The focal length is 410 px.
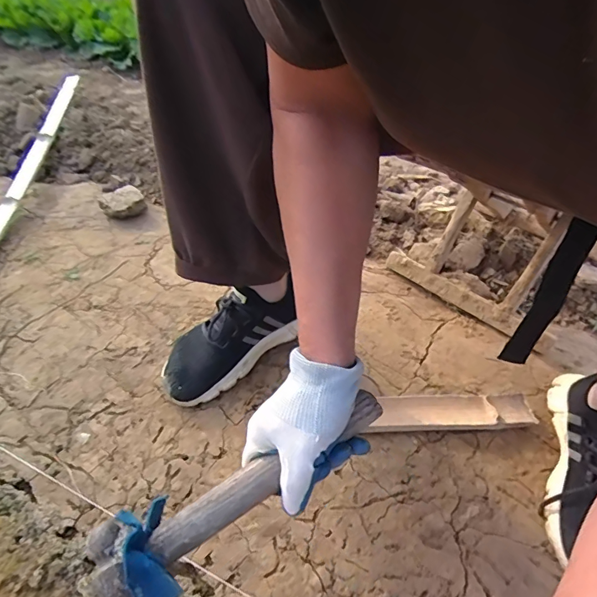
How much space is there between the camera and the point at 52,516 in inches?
17.17

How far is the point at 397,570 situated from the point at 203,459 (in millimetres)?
235

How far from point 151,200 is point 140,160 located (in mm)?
139

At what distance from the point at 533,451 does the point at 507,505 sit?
0.08 m

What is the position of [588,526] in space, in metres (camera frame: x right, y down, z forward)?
(0.170, 0.133, 0.242)

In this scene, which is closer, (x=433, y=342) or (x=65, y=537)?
(x=65, y=537)

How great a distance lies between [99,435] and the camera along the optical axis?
1.639 feet

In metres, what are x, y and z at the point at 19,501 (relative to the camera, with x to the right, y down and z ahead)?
(-0.302, 0.220, 0.447)

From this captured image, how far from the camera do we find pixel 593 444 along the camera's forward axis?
43.0 centimetres

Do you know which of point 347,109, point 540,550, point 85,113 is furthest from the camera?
point 85,113

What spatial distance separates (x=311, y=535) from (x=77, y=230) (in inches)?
27.00

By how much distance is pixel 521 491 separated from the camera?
0.46 metres

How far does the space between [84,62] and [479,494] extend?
1902mm

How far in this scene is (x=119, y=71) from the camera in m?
1.58

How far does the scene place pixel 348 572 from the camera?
0.40 meters

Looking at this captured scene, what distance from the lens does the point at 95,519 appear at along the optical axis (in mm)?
439

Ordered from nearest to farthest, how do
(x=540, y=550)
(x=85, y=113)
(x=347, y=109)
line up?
(x=347, y=109), (x=540, y=550), (x=85, y=113)

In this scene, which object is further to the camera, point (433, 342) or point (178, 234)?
point (433, 342)

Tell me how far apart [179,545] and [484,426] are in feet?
1.21

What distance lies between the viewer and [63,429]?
0.51 metres

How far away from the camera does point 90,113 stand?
1083 millimetres

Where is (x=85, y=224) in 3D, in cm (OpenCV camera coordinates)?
(-42.0, -14.6, 81.3)

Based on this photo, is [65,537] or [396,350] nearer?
[65,537]
